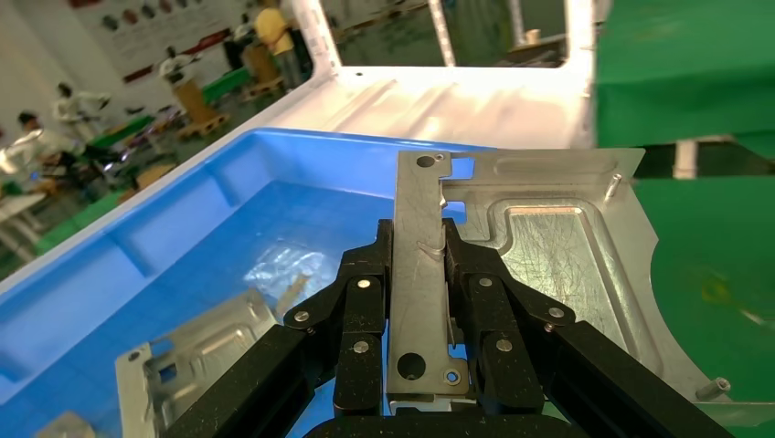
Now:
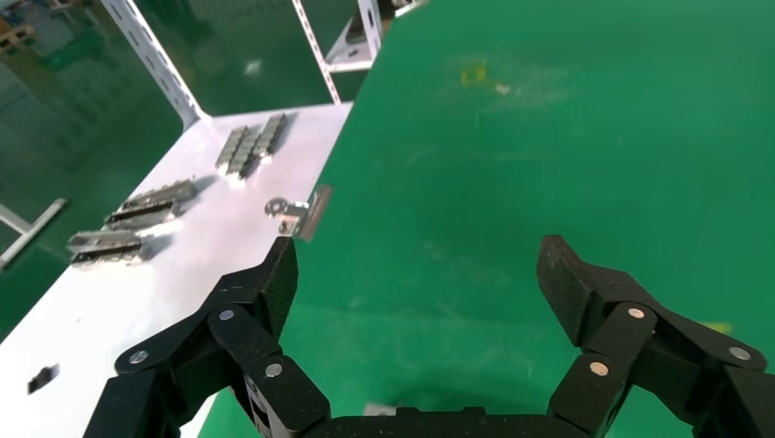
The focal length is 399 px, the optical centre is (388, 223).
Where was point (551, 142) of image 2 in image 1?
out of view
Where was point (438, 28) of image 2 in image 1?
[656, 220]
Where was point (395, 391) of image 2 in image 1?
out of view
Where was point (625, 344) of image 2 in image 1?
on the gripper
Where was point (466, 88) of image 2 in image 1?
[707, 306]
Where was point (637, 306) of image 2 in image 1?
on the gripper
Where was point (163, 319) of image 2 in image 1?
out of view
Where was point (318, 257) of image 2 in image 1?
out of view
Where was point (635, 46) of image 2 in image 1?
out of view
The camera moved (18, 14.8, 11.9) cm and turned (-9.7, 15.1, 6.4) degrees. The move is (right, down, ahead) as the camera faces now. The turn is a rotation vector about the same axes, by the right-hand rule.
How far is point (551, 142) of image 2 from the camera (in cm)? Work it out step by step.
Same point in image 1: out of view, so can't triangulate
Depth ≈ 40.8 cm
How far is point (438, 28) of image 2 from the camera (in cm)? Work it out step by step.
Same point in image 1: (656, 220)
Lens distortion: small
Corrected for the turn = (656, 220) rotated by (9.7, -15.1, -6.4) degrees = (522, 135)
Shift in y = 135 − 28 = 107 px
Pixels from centre = 135 − 223 = -88 px
Depth = (focal length × move down − pixels from centre × move ahead) ÷ shift = (399 × 14.8 − (-88) × 11.9) ÷ 107 = (5905.2 − (-1047.2)) ÷ 107 = 6952.4 ÷ 107 = 65.0 cm
